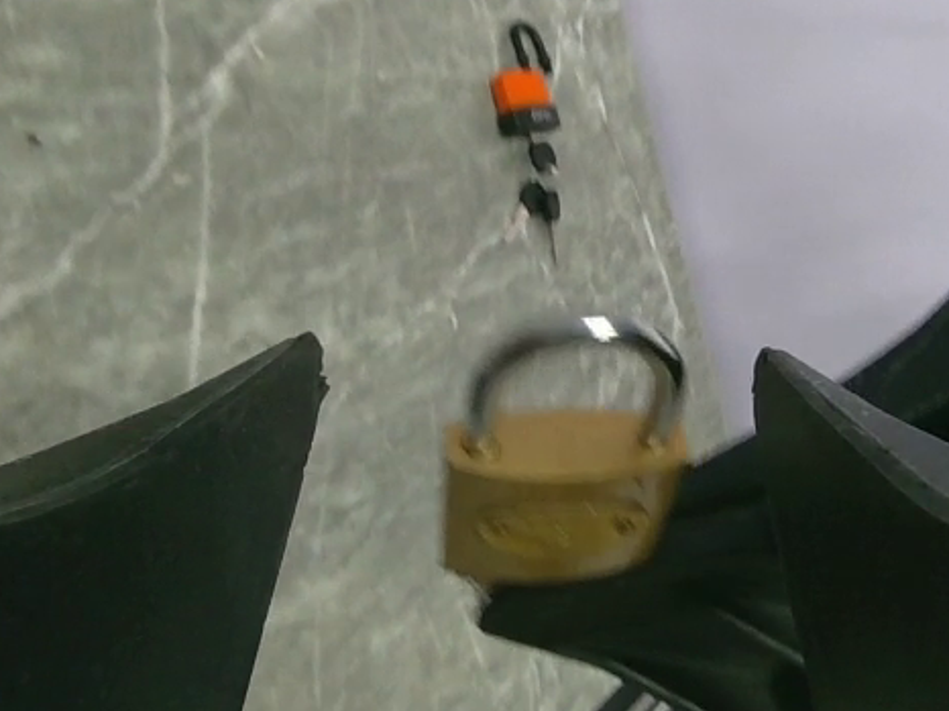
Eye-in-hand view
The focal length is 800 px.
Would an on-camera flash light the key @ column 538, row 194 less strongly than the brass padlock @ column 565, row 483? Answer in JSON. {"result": "yes"}
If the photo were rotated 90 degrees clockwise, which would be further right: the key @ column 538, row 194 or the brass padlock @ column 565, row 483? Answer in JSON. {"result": "the key"}
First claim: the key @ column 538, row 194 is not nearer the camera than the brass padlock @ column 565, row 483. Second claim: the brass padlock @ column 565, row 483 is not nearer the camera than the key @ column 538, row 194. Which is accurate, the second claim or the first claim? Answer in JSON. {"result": "the first claim"}
